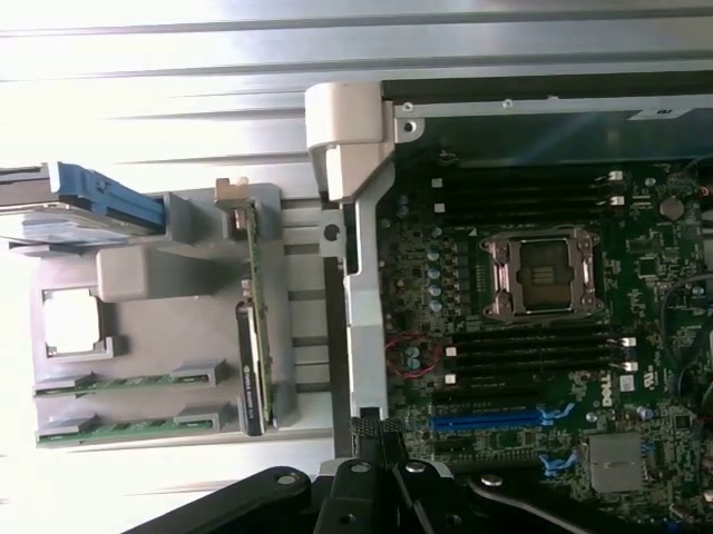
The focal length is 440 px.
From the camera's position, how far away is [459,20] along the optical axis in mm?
386

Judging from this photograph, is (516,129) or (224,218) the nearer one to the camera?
(516,129)

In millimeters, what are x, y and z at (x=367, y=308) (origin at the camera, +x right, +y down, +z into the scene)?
(6, 18, 217)

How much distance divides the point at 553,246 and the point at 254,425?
273mm

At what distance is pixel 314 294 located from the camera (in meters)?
0.379

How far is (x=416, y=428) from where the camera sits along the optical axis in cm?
36.0

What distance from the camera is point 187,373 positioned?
34.7 cm

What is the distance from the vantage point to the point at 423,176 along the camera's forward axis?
35.9 cm

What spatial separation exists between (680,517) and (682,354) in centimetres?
13.7

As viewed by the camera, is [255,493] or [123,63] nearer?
[255,493]

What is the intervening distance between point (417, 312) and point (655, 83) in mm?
216

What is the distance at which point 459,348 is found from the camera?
1.171ft

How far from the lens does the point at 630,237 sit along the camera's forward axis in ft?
1.205

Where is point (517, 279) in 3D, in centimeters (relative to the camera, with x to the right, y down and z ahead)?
(13.3, 0.6, 36.0)

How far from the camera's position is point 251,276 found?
296 mm

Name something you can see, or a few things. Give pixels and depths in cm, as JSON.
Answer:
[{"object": "square silver processor", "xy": [72, 323], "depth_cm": 35.1}, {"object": "processor socket", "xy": [543, 273], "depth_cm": 36.2}, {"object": "blue-labelled hard drive", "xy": [95, 195], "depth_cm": 24.0}]

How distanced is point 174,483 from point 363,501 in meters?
0.349

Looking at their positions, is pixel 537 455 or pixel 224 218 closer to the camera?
pixel 224 218
